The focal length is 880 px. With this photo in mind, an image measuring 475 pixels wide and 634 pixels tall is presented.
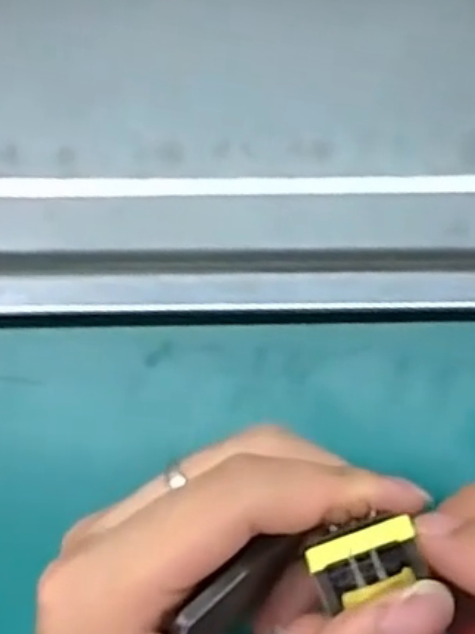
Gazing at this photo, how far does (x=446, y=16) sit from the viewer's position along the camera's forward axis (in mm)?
305

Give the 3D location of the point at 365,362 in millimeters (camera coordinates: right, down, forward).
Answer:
(43, 15, 292)

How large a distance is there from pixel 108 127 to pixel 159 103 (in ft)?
0.06

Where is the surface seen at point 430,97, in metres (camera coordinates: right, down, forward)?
(0.064, -0.071, 0.303)

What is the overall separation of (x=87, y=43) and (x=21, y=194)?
0.178 ft

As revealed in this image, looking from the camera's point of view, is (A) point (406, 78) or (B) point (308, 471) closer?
(B) point (308, 471)

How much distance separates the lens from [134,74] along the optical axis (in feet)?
1.01

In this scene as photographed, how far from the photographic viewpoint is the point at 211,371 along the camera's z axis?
296 mm

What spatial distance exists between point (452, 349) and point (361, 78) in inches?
3.69

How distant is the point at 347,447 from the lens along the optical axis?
0.29m

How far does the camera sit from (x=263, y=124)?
0.30 meters

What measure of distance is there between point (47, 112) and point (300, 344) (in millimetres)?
111

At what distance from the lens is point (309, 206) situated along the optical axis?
0.973 feet

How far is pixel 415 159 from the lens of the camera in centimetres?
30.1

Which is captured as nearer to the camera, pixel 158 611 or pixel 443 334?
pixel 158 611

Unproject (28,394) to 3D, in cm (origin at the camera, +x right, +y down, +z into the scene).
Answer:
(-6.8, 2.6, 29.6)

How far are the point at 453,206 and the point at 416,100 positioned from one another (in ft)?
0.13

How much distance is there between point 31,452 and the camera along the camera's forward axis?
296 mm

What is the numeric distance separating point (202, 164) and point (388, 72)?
6.9 cm

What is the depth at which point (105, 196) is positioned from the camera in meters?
0.30

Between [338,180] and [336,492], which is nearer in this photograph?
[336,492]
